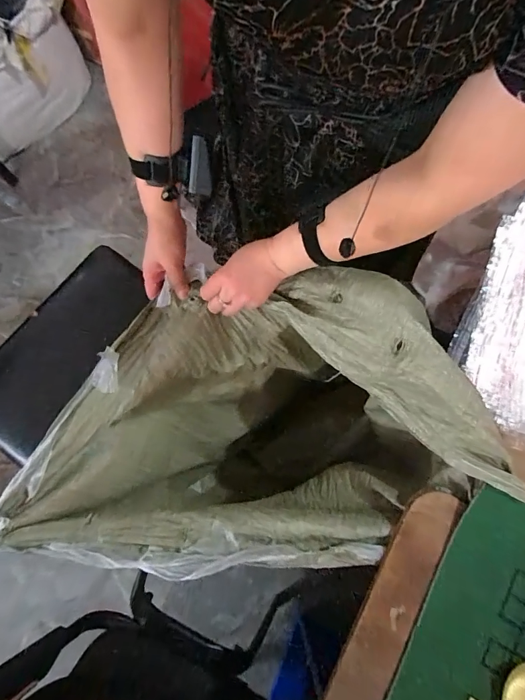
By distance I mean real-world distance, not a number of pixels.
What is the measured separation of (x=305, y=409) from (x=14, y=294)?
1.18 meters

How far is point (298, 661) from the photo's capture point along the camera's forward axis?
0.99 meters

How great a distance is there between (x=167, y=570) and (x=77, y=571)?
2.869 feet

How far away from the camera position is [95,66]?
5.427 ft

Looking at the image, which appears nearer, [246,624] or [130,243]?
[246,624]

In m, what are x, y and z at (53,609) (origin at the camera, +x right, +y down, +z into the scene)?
(-0.609, 0.755, 1.101)

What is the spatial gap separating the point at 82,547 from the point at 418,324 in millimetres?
489

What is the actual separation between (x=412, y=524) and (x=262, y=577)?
819 mm

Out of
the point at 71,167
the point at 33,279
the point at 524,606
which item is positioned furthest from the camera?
the point at 71,167

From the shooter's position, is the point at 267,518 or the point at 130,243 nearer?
the point at 267,518

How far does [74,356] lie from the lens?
871 millimetres

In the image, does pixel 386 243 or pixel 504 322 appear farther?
pixel 504 322

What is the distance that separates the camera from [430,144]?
30.1 cm

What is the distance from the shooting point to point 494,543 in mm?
501

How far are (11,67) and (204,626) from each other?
2000 millimetres

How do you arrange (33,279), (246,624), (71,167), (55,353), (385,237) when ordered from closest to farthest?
(385,237)
(55,353)
(246,624)
(33,279)
(71,167)

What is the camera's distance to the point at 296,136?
1.494 ft

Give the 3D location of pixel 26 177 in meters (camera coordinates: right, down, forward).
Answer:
(-0.981, -0.717, 1.534)

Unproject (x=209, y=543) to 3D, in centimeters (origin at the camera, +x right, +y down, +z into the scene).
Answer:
(-6.9, 25.3, 49.6)

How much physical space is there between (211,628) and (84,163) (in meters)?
1.77

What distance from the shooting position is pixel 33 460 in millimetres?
481

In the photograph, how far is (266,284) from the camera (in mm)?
486

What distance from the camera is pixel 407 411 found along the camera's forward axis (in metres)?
0.49
